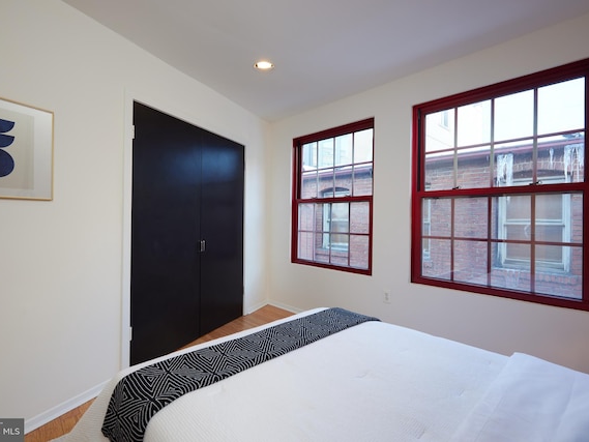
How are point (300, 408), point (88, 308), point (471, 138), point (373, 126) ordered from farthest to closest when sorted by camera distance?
1. point (373, 126)
2. point (471, 138)
3. point (88, 308)
4. point (300, 408)

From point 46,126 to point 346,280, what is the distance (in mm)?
2808

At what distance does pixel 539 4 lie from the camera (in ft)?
5.82

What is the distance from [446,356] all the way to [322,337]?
0.59 m

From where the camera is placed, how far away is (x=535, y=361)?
4.01ft

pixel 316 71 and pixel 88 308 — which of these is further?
pixel 316 71

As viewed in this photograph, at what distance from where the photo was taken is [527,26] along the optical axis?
1.98m

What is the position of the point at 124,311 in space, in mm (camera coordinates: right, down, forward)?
(-1263, 668, 1992)

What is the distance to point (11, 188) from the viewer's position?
1.44 m

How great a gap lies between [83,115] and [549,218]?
3.32m

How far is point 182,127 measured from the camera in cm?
247

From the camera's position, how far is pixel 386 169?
2.76 metres

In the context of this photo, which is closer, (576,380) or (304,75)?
(576,380)

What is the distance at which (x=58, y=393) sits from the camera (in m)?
1.64

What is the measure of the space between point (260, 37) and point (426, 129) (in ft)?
5.52

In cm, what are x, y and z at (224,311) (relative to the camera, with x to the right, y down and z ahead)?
(-80, 102, 308)

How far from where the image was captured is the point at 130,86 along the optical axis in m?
2.03

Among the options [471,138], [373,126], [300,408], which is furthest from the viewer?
[373,126]

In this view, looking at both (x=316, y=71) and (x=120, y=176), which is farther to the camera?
(x=316, y=71)

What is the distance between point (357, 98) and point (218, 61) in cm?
147

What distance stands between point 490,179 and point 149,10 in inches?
109

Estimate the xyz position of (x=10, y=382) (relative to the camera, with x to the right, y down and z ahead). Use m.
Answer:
(-1.55, 0.88, 1.44)

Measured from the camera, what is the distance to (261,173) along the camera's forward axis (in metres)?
3.66
